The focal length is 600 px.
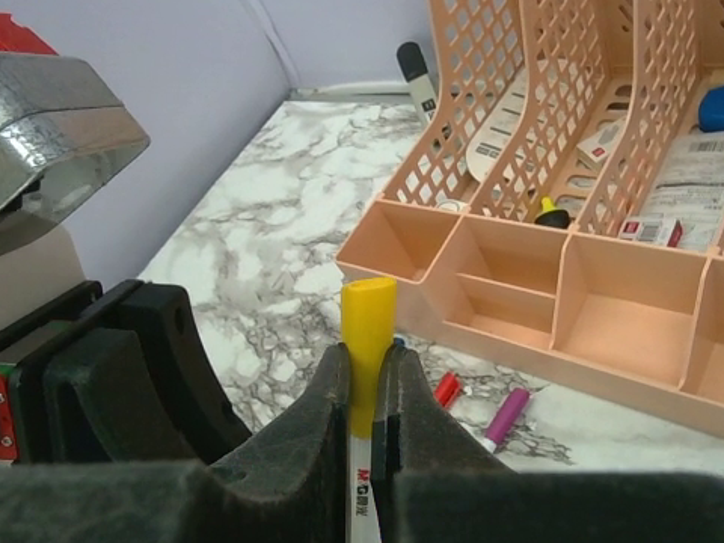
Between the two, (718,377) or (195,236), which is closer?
(718,377)

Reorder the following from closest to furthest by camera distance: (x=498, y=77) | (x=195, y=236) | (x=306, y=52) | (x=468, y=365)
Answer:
(x=468, y=365) < (x=498, y=77) < (x=195, y=236) < (x=306, y=52)

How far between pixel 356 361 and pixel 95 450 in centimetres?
6.1

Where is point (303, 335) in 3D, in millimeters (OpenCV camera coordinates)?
(-51, 57, 534)

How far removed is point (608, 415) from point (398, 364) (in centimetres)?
29.2

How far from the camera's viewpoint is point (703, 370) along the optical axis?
0.349 m

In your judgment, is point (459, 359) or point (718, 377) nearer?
point (718, 377)

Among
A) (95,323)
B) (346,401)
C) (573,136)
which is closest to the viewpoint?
(346,401)

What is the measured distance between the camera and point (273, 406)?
19.63 inches

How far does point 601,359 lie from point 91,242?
23.02 inches

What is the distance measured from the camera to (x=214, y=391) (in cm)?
17.6

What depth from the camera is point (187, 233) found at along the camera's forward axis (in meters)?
0.729

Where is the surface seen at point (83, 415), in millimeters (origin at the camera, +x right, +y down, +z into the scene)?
(-60, 31, 130)

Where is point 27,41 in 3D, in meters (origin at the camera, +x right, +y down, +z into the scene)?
(-0.078, -0.054, 0.145)

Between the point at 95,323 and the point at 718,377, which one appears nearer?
the point at 95,323

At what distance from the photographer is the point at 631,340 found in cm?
36.3

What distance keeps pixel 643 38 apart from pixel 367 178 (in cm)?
31.9

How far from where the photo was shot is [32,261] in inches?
5.80

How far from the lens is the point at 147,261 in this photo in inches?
30.00

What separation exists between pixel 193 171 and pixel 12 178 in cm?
70.7

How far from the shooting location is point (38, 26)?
62.7 centimetres

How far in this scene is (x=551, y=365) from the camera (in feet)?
1.243

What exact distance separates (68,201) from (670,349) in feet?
1.101
